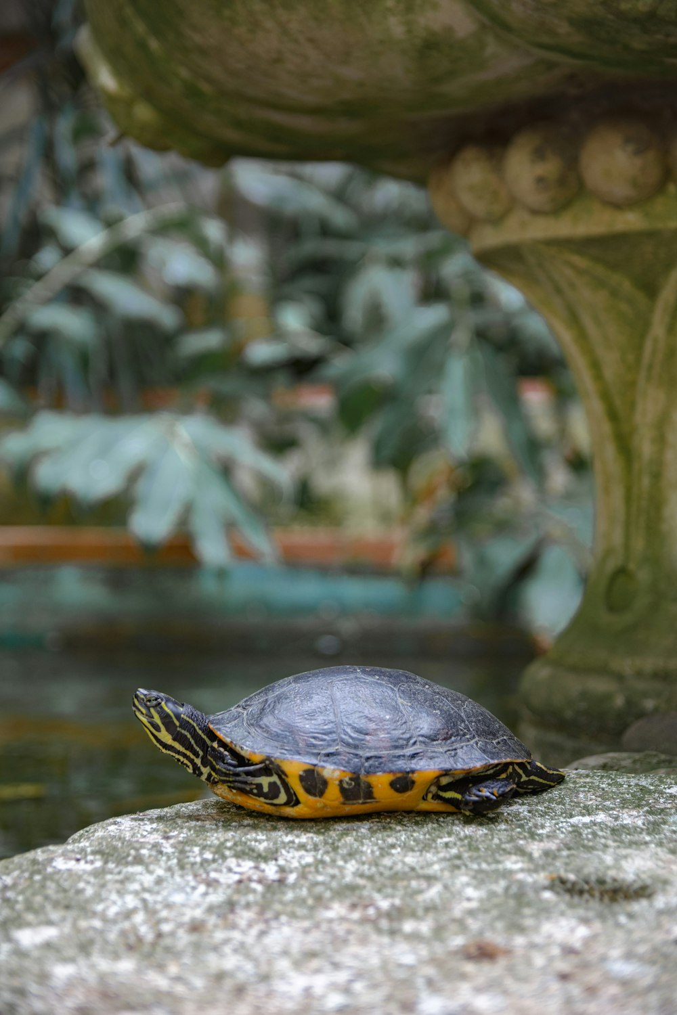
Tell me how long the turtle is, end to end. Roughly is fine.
~255 millimetres

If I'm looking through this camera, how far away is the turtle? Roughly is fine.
~999 millimetres

